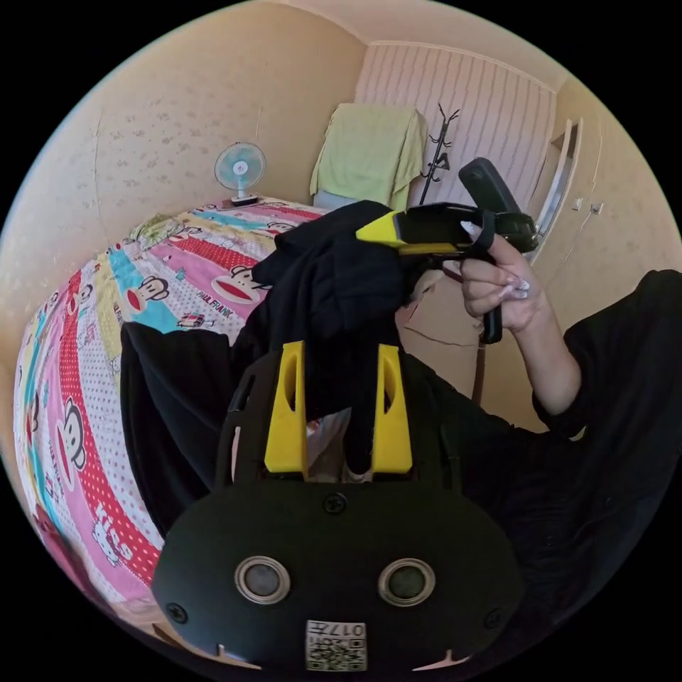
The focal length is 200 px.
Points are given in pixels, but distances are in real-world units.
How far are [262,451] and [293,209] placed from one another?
1.31m

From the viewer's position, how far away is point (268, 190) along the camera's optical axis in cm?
142.5

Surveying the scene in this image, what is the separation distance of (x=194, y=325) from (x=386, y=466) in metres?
0.47

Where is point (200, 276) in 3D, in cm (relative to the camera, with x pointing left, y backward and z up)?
(43.1, -49.0, 22.0)

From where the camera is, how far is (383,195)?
149.6 cm

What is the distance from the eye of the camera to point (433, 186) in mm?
1488

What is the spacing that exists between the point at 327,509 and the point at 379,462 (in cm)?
2.5

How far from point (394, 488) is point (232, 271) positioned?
0.65m

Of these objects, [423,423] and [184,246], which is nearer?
[423,423]

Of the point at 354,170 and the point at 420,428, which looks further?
the point at 354,170

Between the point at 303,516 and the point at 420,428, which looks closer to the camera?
the point at 303,516

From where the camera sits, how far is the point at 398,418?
0.256 ft

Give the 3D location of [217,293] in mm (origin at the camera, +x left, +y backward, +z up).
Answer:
(329, -448, 145)

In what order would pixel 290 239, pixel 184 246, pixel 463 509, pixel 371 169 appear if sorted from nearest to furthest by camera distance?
pixel 463 509, pixel 290 239, pixel 184 246, pixel 371 169

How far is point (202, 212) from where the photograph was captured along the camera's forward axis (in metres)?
0.96

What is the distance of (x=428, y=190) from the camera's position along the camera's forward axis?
60.36 inches

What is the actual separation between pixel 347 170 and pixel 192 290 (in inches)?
76.05

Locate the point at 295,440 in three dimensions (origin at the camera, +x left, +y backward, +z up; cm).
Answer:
(1.8, -6.9, -3.4)

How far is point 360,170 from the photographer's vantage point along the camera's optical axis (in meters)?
1.43

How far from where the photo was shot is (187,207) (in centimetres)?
94.8

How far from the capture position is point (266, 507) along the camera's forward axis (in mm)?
44

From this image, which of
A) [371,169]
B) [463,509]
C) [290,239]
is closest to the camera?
[463,509]

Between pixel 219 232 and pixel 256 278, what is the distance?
534 mm
